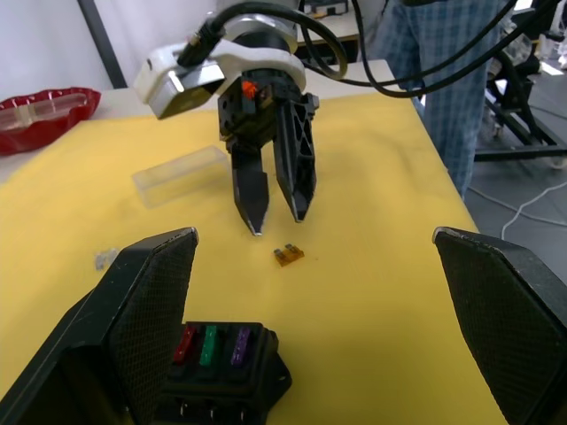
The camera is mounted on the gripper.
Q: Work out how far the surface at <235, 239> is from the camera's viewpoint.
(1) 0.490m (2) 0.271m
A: 2
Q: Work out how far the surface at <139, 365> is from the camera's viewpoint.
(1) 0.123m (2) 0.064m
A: 2
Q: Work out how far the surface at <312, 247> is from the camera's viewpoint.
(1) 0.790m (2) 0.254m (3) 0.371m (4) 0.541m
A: 2
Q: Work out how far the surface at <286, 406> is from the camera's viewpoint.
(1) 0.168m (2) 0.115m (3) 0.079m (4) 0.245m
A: 1
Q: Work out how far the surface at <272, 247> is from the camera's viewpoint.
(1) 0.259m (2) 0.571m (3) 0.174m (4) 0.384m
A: 1
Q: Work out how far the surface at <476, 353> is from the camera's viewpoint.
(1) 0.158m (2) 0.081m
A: 2
